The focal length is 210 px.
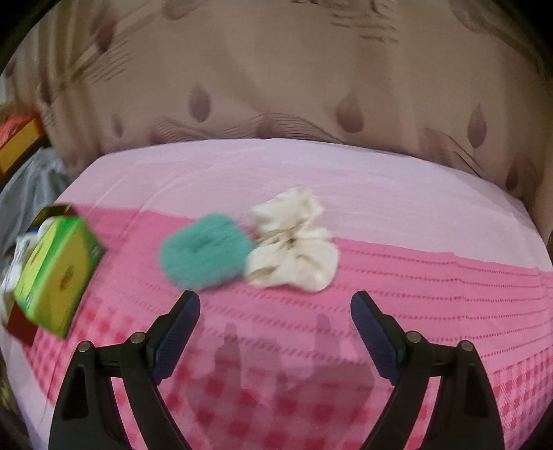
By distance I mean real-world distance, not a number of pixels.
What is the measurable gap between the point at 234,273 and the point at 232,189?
4.56 inches

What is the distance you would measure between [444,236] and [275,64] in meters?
0.32

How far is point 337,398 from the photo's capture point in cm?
9.4

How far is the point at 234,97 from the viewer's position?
1.001 feet

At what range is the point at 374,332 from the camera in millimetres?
79

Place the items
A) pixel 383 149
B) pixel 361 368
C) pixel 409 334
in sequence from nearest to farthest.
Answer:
pixel 409 334, pixel 361 368, pixel 383 149

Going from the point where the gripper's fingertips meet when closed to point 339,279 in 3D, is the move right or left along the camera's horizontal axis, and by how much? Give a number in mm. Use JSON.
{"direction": "right", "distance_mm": 45}

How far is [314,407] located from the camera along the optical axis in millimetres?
92

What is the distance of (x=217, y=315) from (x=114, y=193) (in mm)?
277

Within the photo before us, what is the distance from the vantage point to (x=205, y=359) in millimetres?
114

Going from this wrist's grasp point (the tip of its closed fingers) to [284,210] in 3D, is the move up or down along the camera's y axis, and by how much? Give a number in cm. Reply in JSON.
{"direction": "up", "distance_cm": 5.3}

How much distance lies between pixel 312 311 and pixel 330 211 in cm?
9.9

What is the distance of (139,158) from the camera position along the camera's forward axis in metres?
0.34

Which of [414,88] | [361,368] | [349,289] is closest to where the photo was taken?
[361,368]

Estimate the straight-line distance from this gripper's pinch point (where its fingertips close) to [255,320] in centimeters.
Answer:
2.6

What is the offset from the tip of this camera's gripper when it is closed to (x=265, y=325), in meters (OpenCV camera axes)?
(-0.009, 0.024, 0.002)

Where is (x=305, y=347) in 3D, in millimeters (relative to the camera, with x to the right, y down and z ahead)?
(18, 71, 119)

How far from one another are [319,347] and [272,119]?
334mm

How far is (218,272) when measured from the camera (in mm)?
143

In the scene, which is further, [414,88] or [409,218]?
[414,88]

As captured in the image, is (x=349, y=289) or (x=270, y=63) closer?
(x=349, y=289)

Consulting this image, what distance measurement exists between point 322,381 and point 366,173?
0.741 ft

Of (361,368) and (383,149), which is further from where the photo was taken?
(383,149)

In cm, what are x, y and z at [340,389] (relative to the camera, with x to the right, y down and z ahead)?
(3.8, 9.2, 9.7)

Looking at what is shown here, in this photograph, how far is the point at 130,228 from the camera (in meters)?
0.20

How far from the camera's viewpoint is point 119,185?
278mm

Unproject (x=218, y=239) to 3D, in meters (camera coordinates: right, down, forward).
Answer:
(-0.042, 0.004, 0.153)
